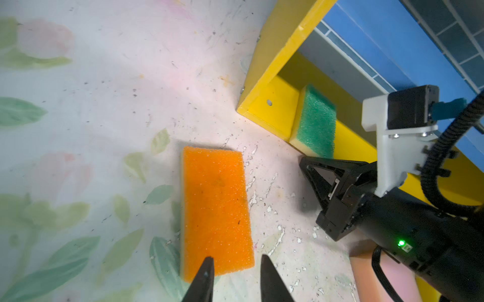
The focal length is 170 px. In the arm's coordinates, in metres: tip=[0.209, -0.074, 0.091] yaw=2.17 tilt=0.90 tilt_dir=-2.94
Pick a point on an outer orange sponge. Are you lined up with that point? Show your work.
Outer orange sponge: at (215, 235)
Going straight down, the gripper lands at: (199, 250)
Gap right in the image ≈ 0.016 m
Gap up in the image ≈ 0.012 m
Image right, in the arm's axes = (cos(yaw), sin(yaw)) = (cos(2.17), sin(2.17)) = (-0.564, 0.826)
Image up, in the arm's axes = (-sin(yaw), cos(yaw)) = (-0.826, -0.564)
Move = gap right × image right + gap up × image up = 0.016 × (-0.564, 0.826) + 0.012 × (-0.826, -0.564) = (-0.019, 0.006) m
Goal = tip + move = (0.209, -0.074) + (-0.019, 0.006) = (0.190, -0.068) m
Length of the move = √((-0.019)² + 0.006²) = 0.01992 m
Lined up (within 0.02 m)? 0.01992 < 0.02, so yes
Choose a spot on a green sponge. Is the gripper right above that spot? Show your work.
Green sponge: at (311, 139)
Going straight down, the gripper lands at: (199, 250)
Gap right in the image ≈ 0.152 m
Gap up in the image ≈ 0.132 m
Image right, in the arm's axes = (cos(yaw), sin(yaw)) = (cos(2.17), sin(2.17)) = (-0.564, 0.826)
Image up, in the arm's axes = (-sin(yaw), cos(yaw)) = (-0.826, -0.564)
Move = gap right × image right + gap up × image up = 0.152 × (-0.564, 0.826) + 0.132 × (-0.826, -0.564) = (-0.195, 0.051) m
Goal = tip + move = (0.209, -0.074) + (-0.195, 0.051) = (0.014, -0.023) m
Length of the move = √((-0.195)² + 0.051²) = 0.202 m
Lined up (within 0.02 m)? 0.202 ≥ 0.02, so no
